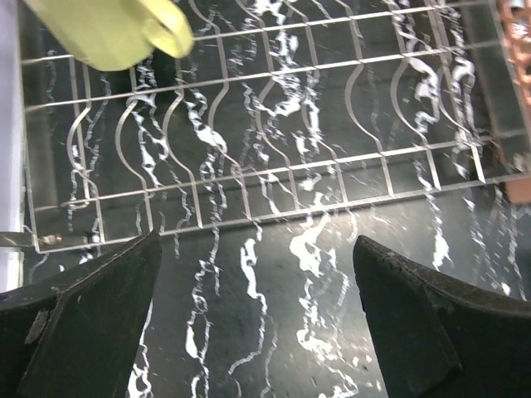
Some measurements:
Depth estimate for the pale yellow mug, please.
8.9 inches.

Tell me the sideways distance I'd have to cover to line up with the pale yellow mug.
3.4 inches left.

